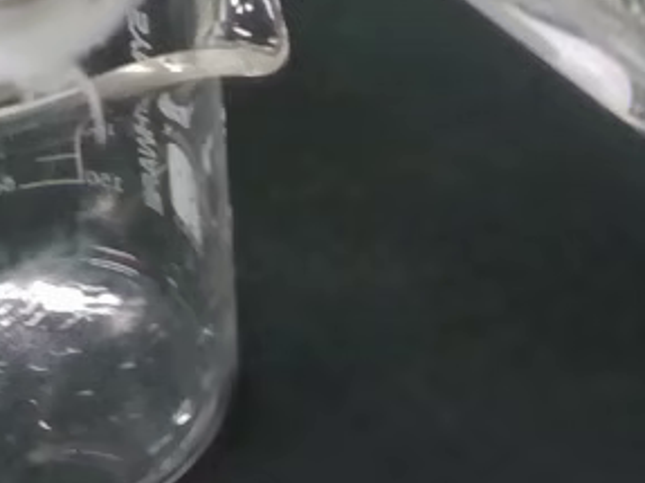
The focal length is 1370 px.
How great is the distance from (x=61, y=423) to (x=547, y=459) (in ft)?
0.262

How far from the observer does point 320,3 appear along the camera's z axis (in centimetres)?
29.9

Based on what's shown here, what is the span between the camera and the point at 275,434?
233 mm

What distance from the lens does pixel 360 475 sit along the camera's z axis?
0.229 meters

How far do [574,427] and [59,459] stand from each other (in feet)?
0.281

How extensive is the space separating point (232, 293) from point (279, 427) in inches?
1.00

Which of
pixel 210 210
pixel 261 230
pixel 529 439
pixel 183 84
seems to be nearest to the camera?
pixel 183 84

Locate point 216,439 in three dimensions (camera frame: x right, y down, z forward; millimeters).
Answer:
(-18, 33, 232)

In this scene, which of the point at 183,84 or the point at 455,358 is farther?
the point at 455,358

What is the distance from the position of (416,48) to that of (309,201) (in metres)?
0.048

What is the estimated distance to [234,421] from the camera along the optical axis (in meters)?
0.235

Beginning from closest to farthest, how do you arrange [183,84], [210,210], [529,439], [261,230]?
[183,84]
[210,210]
[529,439]
[261,230]

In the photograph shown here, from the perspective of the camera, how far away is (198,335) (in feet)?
0.739

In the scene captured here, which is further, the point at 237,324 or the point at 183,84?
the point at 237,324

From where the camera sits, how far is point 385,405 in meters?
0.237

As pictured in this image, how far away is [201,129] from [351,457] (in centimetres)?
6.7

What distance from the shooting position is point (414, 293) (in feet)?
0.826

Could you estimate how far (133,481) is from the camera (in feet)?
0.733

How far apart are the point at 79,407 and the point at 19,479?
0.048 feet

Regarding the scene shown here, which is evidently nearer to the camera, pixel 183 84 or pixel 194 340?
pixel 183 84

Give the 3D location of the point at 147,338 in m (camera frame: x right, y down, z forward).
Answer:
(-0.028, 0.016, 0.222)

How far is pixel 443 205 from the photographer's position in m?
0.264

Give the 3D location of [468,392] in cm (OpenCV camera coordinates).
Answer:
(2.5, 2.6, 23.9)
